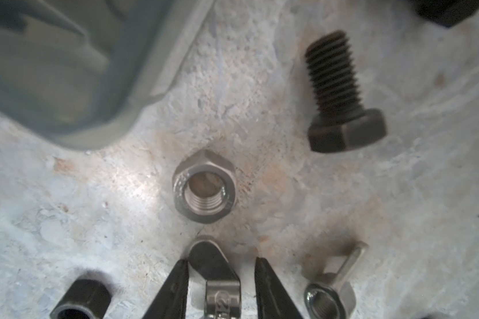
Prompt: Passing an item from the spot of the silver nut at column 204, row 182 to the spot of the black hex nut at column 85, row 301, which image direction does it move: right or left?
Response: left

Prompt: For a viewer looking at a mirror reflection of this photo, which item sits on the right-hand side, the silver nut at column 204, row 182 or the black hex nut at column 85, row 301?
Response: the black hex nut

